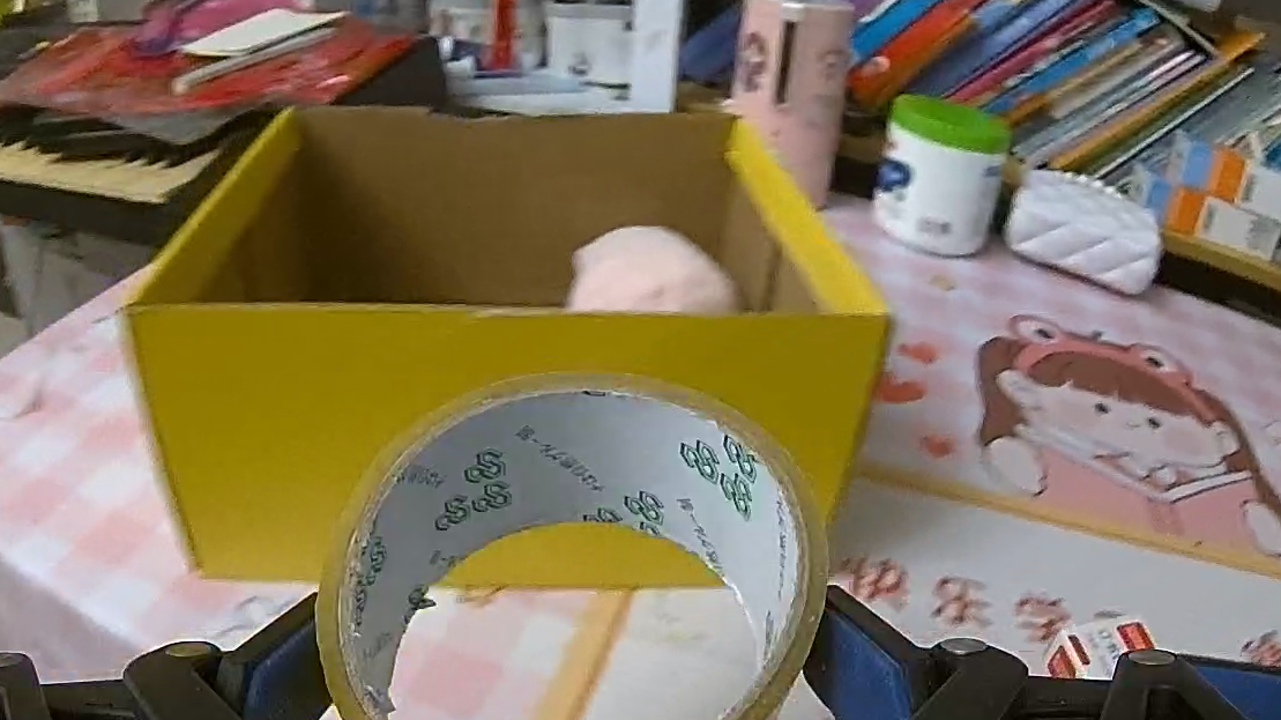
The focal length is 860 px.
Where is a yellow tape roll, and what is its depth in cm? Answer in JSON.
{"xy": [553, 450], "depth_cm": 17.1}
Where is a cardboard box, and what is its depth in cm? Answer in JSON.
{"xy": [374, 267], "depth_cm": 46.5}
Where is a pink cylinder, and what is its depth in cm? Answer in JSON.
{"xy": [791, 37], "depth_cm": 56.4}
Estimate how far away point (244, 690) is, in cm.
10.0
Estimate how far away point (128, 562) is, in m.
0.31
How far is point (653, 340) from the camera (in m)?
0.26
